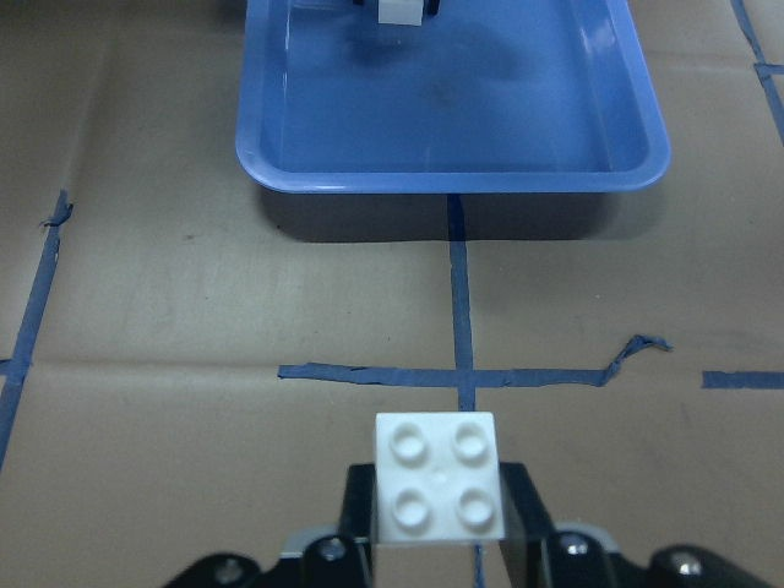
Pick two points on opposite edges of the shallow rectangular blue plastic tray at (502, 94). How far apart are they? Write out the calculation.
Real size ≈ 26.2 cm
Opposite edges: (240, 96), (654, 96)
Apparent size = 654 - 240 = 414 px
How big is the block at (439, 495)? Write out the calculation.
Real size ≈ 3.2 cm
Opposite edges: (438, 413), (440, 542)
Apparent size = √((440 - 438)² + (542 - 413)²) = 129 px
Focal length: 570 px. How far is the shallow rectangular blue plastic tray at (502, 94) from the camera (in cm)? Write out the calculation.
Distance from the camera = focal length × real size / apparent size = 570 × 26.2 / 414 = 36.1 cm
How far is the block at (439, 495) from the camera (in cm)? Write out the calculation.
Distance from the camera = focal length × real size / apparent size = 570 × 3.2 / 129 = 14.1 cm
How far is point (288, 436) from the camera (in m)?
0.297
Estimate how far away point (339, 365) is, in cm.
31.4
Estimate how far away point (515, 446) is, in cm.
30.0
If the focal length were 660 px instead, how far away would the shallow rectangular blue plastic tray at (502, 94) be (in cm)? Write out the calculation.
Distance from the camera = focal length × real size / apparent size = 660 × 26.2 / 414 = 41.8 cm
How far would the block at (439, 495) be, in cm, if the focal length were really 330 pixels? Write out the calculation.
Distance from the camera = focal length × real size / apparent size = 330 × 3.2 / 129 = 8.2 cm
